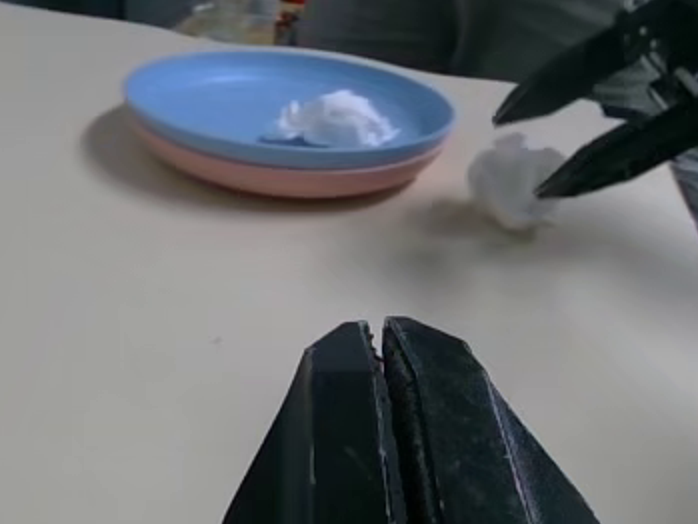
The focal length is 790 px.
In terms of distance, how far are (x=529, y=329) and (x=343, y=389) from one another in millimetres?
274

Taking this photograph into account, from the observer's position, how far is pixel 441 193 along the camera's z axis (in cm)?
44.5

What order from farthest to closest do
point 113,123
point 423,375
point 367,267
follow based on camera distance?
point 113,123 > point 367,267 > point 423,375

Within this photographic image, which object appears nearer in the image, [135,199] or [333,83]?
[135,199]

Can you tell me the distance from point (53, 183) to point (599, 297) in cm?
27.2

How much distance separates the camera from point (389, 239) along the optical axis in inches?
15.42

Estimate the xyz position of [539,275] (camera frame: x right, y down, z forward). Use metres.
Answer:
(0.090, 0.006, 0.380)

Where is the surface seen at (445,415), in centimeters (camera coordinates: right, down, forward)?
(0.9, 1.4, 7.3)

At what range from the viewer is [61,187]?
39.5cm

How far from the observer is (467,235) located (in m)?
0.41

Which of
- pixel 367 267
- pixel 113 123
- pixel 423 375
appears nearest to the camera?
pixel 423 375

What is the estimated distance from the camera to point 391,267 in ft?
1.21

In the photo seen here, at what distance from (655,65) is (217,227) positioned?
215 mm

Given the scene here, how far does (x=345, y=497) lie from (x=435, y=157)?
39.0 cm

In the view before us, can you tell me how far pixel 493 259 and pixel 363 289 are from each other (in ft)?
0.24

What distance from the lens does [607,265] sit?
39.6 cm

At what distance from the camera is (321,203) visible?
0.42m

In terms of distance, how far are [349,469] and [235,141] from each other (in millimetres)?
328

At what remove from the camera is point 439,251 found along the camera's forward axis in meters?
0.39

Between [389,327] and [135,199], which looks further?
[135,199]

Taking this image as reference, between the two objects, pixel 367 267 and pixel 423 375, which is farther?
pixel 367 267

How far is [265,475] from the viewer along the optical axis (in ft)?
0.23

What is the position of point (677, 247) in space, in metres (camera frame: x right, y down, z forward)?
(0.172, -0.008, 0.423)
